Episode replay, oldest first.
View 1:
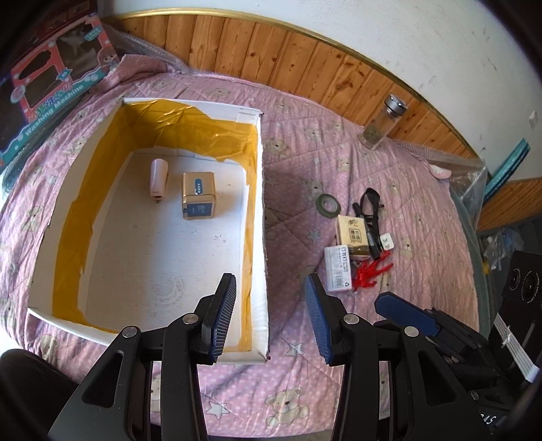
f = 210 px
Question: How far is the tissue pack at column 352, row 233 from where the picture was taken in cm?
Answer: 33.1 cm

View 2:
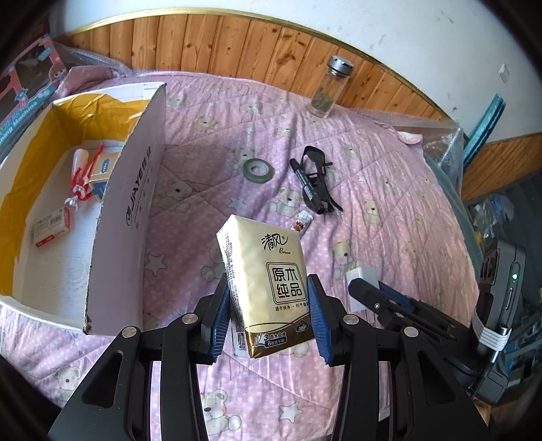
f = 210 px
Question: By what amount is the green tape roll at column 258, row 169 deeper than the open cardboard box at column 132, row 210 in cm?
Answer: 16.6 cm

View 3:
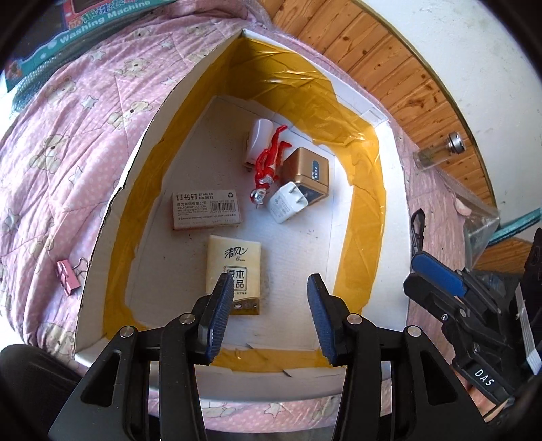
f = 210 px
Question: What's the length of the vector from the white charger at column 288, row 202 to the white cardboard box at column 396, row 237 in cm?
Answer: 11.7 cm

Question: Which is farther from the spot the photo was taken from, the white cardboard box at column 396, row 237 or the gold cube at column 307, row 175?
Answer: The gold cube

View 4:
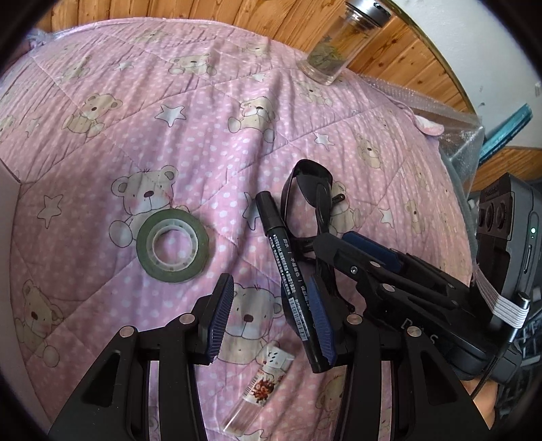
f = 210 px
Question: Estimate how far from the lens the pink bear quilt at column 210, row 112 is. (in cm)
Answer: 17.4 cm

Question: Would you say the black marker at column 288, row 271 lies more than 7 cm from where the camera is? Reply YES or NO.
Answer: YES

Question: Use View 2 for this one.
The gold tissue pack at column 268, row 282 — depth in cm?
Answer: 10.1 cm

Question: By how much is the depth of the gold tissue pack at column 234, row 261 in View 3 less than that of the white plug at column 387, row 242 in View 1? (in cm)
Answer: 17.2 cm

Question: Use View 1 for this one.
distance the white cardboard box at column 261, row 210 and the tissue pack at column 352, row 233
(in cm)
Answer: 21.0 cm

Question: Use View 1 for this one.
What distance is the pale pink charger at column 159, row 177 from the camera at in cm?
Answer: 27.1 cm

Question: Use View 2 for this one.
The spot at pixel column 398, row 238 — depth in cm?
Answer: 35.7 cm

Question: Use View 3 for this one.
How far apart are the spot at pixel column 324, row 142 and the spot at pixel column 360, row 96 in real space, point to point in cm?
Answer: 10.7 cm

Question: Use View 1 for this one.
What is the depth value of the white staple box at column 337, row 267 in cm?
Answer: 29.8 cm

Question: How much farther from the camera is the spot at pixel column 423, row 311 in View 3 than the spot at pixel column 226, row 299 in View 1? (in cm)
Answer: 26.6 cm

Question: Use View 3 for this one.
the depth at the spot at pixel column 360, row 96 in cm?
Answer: 21.0 cm

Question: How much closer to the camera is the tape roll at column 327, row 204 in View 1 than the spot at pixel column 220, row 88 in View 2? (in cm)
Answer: 8.7 cm

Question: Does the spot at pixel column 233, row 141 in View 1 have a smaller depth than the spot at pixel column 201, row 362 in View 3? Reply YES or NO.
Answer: NO

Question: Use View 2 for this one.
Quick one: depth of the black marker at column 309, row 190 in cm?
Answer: 30.6 cm

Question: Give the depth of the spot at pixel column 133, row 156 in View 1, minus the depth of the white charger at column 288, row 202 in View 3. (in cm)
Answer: 9.0 cm

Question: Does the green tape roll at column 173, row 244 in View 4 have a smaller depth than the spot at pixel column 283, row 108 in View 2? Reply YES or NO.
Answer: YES

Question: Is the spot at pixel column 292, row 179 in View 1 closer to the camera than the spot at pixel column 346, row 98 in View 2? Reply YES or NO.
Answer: YES

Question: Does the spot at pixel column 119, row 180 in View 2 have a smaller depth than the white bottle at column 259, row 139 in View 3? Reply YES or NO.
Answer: YES

